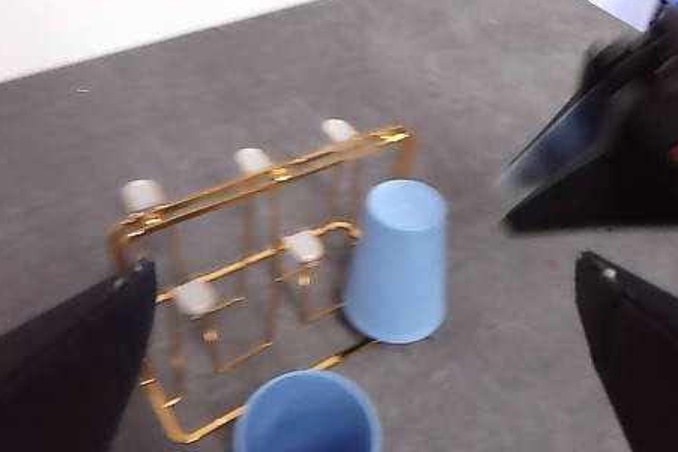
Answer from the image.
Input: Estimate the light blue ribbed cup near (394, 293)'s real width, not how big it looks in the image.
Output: about 69 millimetres
